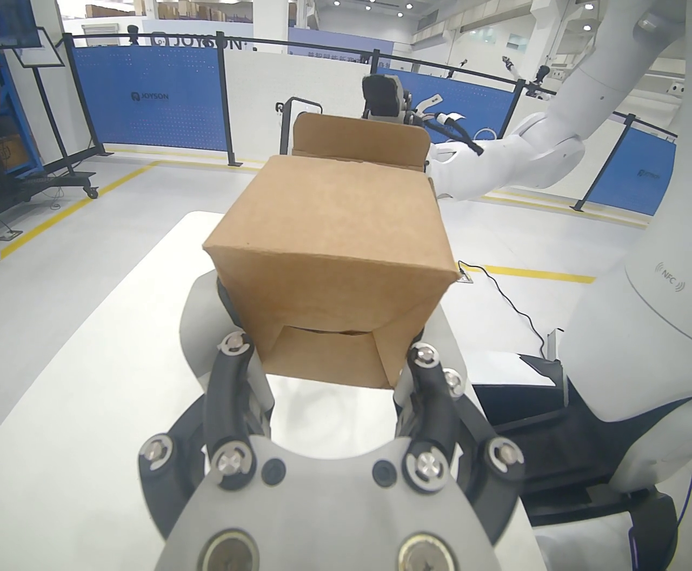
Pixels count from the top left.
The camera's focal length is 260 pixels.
In camera coordinates, point <269, 190> has a depth of 100mm.
How much farther point <134, 276> is than point <305, 165> from the camera: 347mm.
Between point <411, 346> and point <603, 152>, the one closer to the camera is point <411, 346>.
From the lens, point <482, 318> is about 1440mm away.
Straight-line distance, point <411, 346> to point <482, 318>: 1586mm.
The distance separating point <239, 86> and point <269, 190> is roughly 3163mm.
